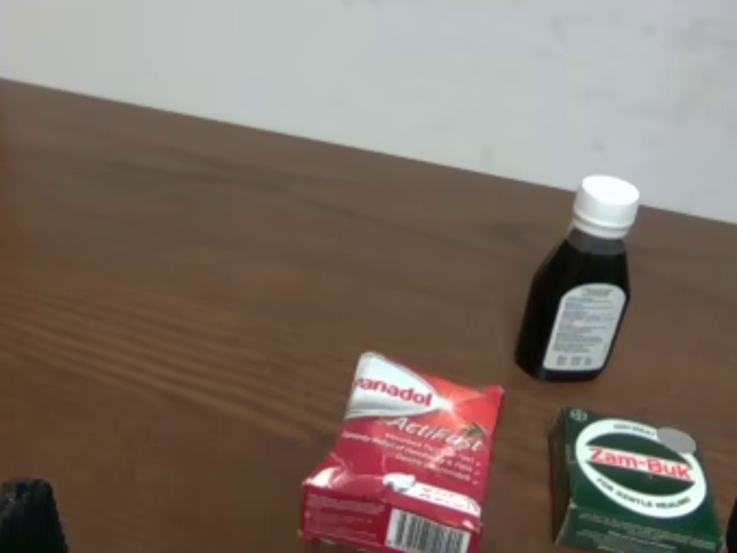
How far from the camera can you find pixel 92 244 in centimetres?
46.4

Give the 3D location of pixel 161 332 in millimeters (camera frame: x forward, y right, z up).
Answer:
(394, -114, -30)

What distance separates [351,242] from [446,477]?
247 mm

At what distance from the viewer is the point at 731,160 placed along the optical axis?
0.554 m

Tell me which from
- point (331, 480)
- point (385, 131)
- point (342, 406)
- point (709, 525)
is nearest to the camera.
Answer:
point (709, 525)

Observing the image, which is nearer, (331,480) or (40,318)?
(331,480)

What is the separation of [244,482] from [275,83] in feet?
1.353

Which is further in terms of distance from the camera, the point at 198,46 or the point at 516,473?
the point at 198,46

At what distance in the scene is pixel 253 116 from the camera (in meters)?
0.651

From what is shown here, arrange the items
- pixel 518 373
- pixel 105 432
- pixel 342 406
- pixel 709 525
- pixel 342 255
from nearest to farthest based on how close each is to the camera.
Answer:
pixel 709 525, pixel 105 432, pixel 342 406, pixel 518 373, pixel 342 255

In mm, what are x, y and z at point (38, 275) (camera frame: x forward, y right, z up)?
(429, -200, 1)

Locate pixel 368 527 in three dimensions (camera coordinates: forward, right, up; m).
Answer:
(0.276, 0.000, -0.097)

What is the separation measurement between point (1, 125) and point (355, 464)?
50.1 cm

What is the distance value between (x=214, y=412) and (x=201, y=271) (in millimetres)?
128

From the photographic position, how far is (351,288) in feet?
1.466

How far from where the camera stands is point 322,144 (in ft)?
2.098

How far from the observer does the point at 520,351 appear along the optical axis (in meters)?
0.392

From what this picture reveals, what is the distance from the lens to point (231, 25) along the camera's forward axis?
0.611 m

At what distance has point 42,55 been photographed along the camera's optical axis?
68.0 centimetres

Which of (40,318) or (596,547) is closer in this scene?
(596,547)

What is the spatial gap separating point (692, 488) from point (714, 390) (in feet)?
0.392

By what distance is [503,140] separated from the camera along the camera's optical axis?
59.7 centimetres

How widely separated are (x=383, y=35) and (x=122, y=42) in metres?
0.250
